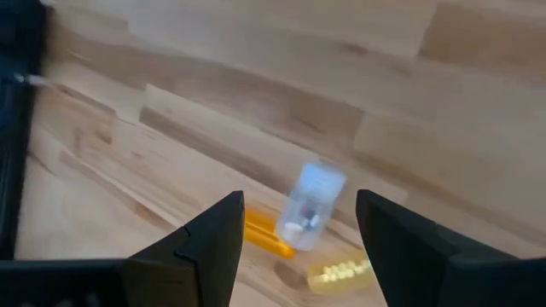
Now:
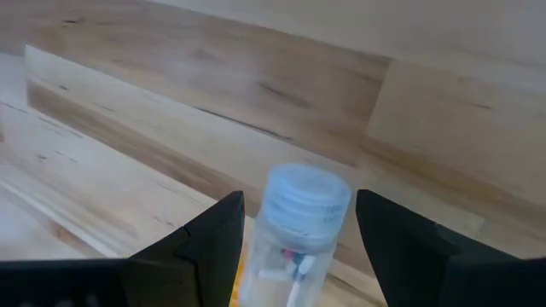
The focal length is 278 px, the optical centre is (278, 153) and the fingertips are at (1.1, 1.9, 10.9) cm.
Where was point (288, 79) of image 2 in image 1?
[311, 116]
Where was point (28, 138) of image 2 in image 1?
[130, 142]
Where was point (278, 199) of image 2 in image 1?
[303, 182]
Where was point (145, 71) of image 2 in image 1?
[227, 105]
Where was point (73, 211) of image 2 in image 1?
[155, 193]
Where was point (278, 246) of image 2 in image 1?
[299, 210]
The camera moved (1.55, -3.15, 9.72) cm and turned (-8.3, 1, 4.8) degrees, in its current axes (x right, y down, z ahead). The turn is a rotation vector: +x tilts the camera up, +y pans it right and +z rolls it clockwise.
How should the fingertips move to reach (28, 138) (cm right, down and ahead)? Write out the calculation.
Match in image 1: (130, 142)
Lens distortion: small
Without the rotation = (130, 142) rotated by (8.3, -1, -4.8) degrees = (120, 114)
Disparity in x = 120 - 28 = 92 px
Pixels from centre = 120 - 278 = -158 px
Depth = (focal length * move right - pixels from centre * move ahead) / disparity = (278 * 1.55 - (-158) * 9.72) / 92 = (430.9 - (-1535.76)) / 92 = 1966.66 / 92 = 21.4 cm
Right of the camera ~ -19.6 cm
Down from the camera ~ -1.2 cm
From the fingertips = (right, down, depth) - fingertips = (-19.6, -1.2, 21.4) - (1.1, 1.9, 10.9) = (-20.7, -3.1, 10.5) cm
Between the fingers? no
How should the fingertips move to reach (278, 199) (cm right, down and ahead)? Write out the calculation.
Match in image 1: (303, 182)
Lens distortion: small
Without the rotation = (303, 182) rotated by (8.3, -1, -4.8) degrees = (299, 140)
Disparity in y = 140 - 199 = -59 px
Pixels from centre = 140 - 153 = -13 px
Depth = (focal length * move down - pixels from centre * move ahead) / disparity = (278 * (-3.15) - (-13) * 9.72) / (-59) = (-875.7 - (-126.36)) / (-59) = -749.34 / (-59) = 12.7 cm
Right of the camera = (x - centre x) * depth / focal length = (278 - 278) * 12.7 / 278 = 0.0 cm
Down from the camera = (y - centre y) * depth / focal length = (199 - 153) * 12.7 / 278 = 2.1 cm
From the fingertips = (right, down, depth) - fingertips = (0.0, 2.1, 12.7) - (1.1, 1.9, 10.9) = (-1.1, 0.2, 1.8) cm
Between the fingers? no
